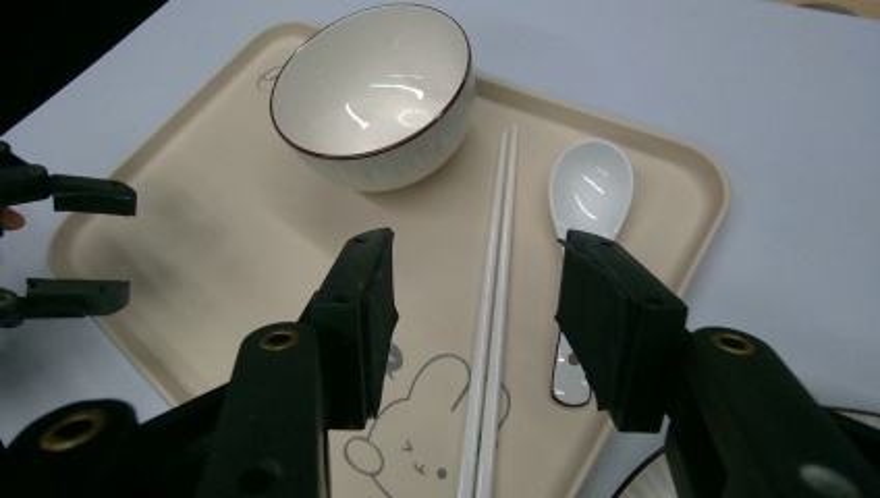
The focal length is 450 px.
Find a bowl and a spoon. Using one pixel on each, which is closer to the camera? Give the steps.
Bowl: pixel (370, 104), depth: about 29.2 cm
Spoon: pixel (590, 177), depth: about 23.8 cm
Comparison: 23.8 < 29.2
Closer to the camera: spoon
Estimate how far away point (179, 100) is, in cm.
38.8
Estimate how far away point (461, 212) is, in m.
0.27
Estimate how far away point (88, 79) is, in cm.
43.6
